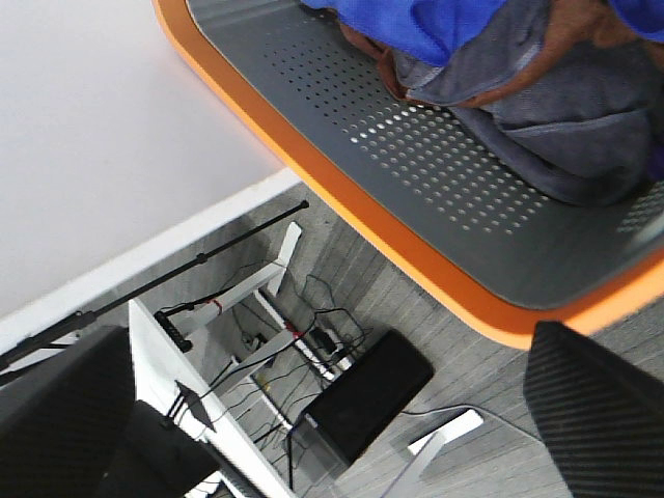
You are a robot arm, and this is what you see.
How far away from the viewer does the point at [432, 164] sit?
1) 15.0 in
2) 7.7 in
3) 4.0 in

1

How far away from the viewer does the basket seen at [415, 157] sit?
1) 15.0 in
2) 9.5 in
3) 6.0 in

1

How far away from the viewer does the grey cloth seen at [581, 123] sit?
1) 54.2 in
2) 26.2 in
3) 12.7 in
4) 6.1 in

3

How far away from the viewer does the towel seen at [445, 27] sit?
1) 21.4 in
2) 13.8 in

2

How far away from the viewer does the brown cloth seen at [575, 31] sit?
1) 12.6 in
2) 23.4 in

1

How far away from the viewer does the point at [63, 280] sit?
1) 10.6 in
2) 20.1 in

1

